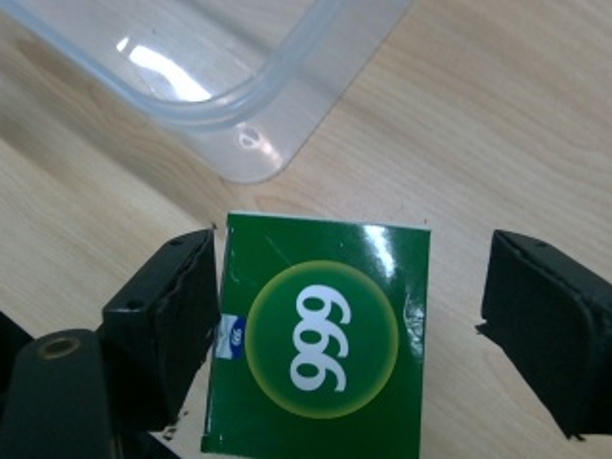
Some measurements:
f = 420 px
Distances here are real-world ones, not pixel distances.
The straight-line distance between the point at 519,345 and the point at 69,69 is 280 millimeters.
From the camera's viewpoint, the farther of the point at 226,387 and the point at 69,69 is the point at 69,69.
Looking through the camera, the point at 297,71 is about 244 millimeters away.
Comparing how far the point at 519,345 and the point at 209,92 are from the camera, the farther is the point at 209,92.
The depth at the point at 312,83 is 242 millimeters.
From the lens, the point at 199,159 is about 240 millimeters away.
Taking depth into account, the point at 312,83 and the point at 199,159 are 79 millimeters apart.
